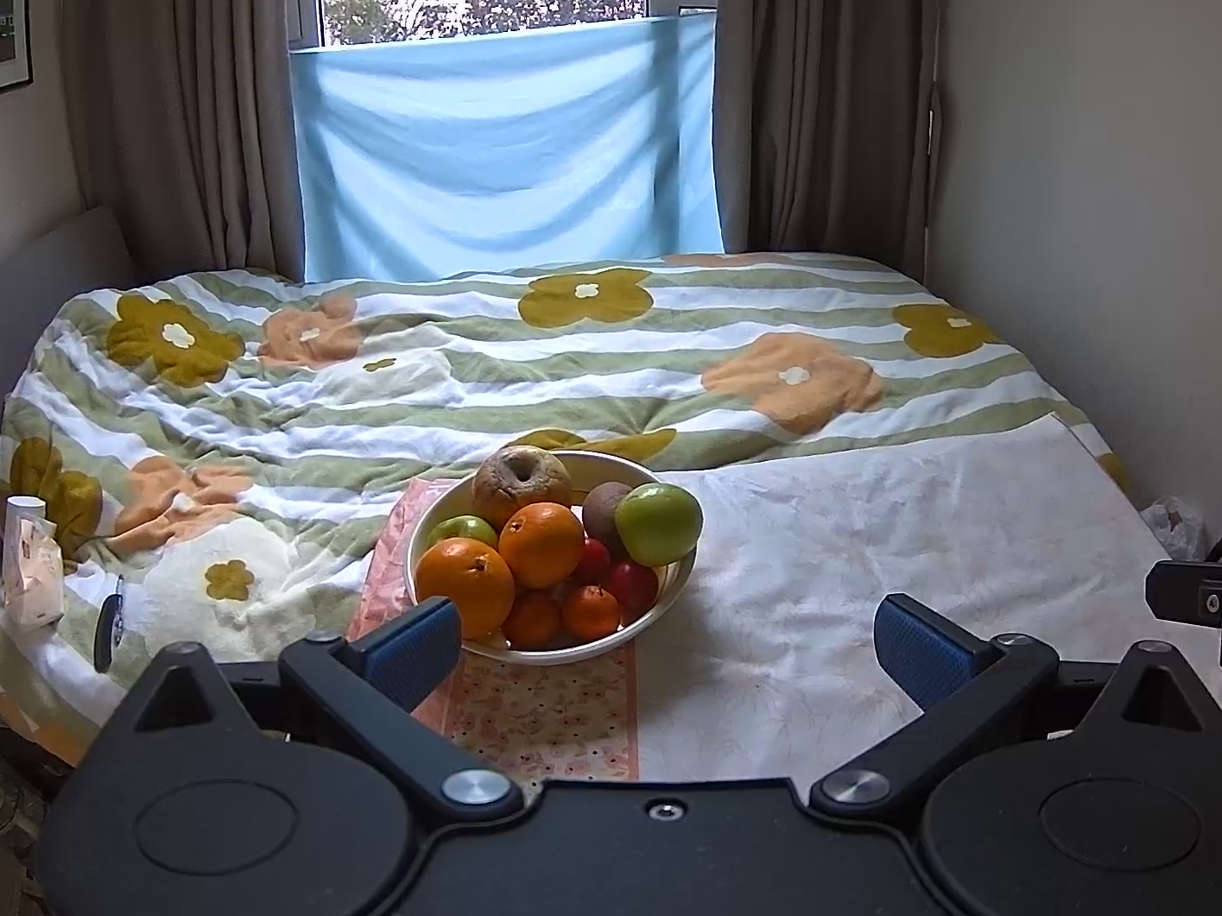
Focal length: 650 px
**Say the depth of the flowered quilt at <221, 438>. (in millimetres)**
896 mm.

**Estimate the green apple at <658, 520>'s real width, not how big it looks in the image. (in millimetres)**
55 mm.

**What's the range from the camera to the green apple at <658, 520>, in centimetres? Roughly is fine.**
40 cm.

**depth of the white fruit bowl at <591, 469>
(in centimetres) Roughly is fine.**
50 cm.

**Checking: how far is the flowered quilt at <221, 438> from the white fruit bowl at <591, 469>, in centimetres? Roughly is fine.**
79 cm.

